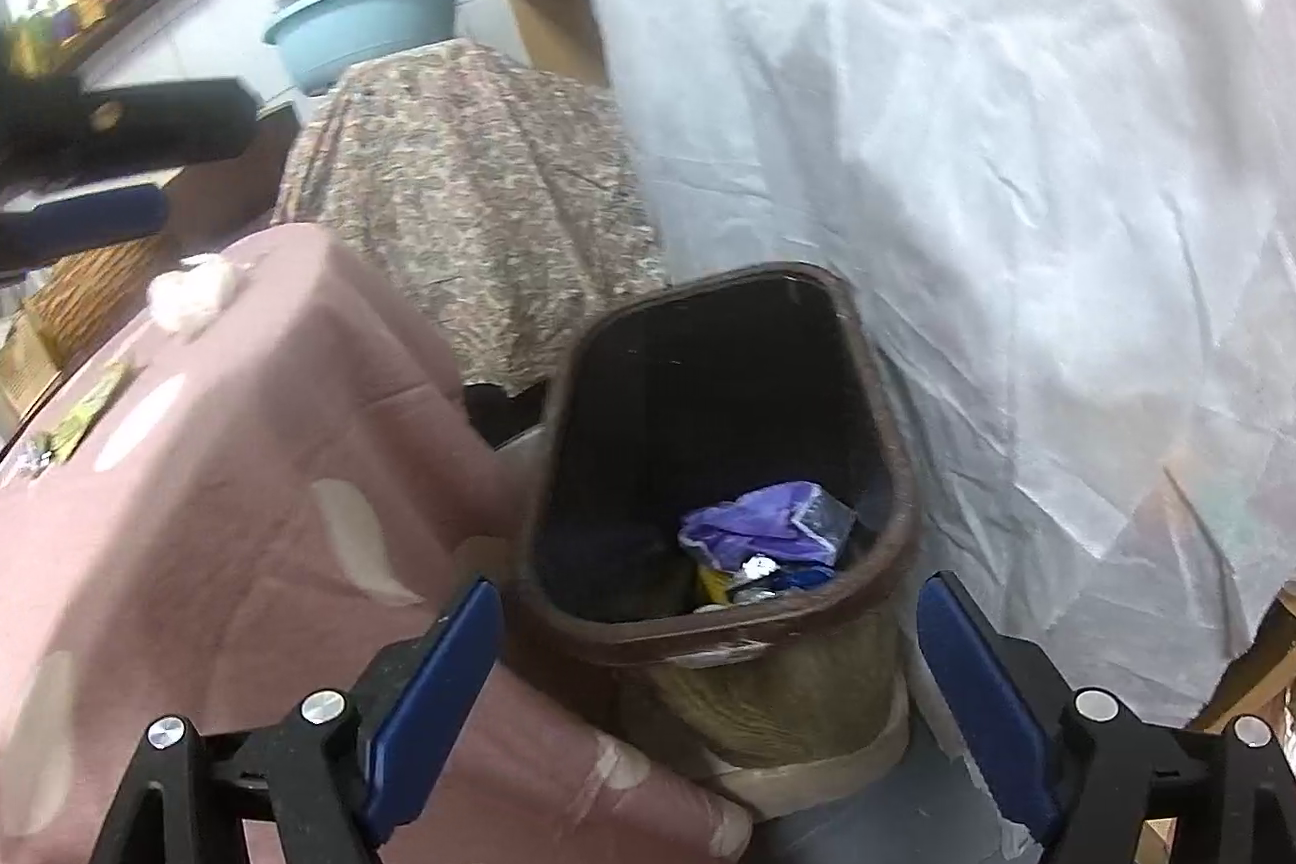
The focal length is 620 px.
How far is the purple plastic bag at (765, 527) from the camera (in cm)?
52.9
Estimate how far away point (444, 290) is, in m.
0.811
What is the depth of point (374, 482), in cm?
25.9
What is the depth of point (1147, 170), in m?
0.159
